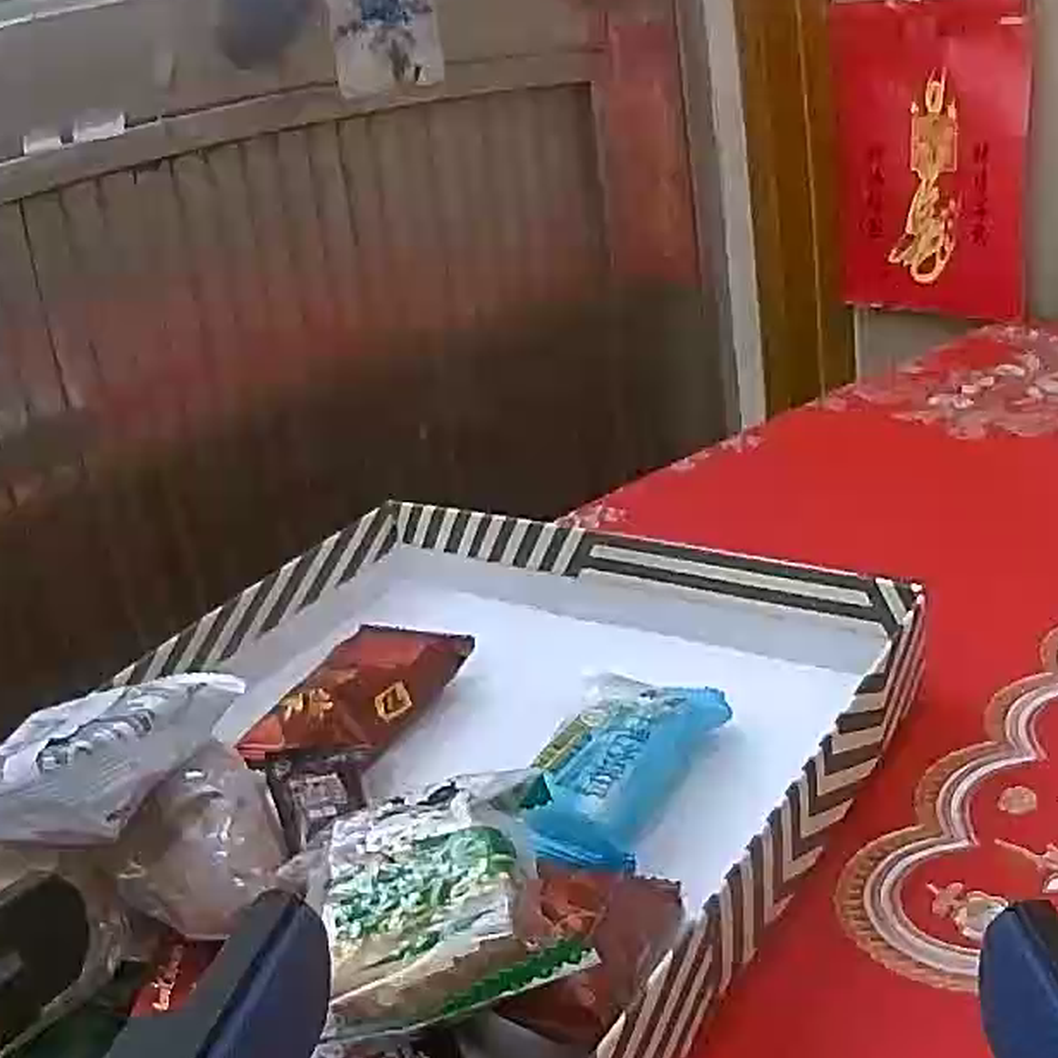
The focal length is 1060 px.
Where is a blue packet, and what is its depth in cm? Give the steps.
Position in the image: (621, 752)
Endpoints: (559, 727), (667, 796)
Span in the image = √((667 - 559)² + (796 - 727)²) = 128 px
Physical span ≈ 3.5 cm
Depth = focal length · physical span / span in the image = 1060 · 3.5 / 128 = 29.0 cm
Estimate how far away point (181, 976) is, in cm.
24.0
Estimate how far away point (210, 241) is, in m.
0.520
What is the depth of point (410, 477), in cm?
67.4
